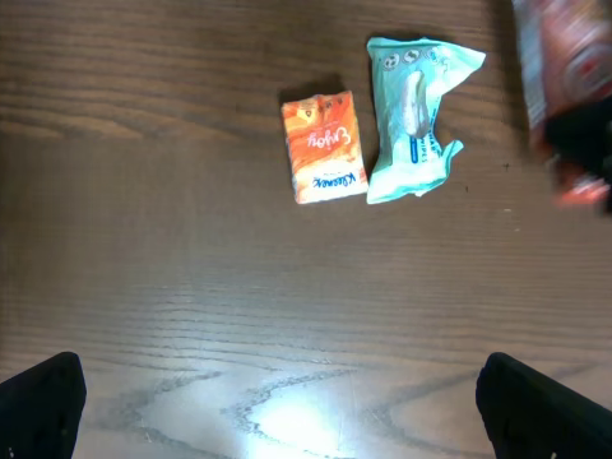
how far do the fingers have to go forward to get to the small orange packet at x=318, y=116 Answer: 23.0 cm
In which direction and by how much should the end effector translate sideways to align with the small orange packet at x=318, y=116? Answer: right 2.7 cm
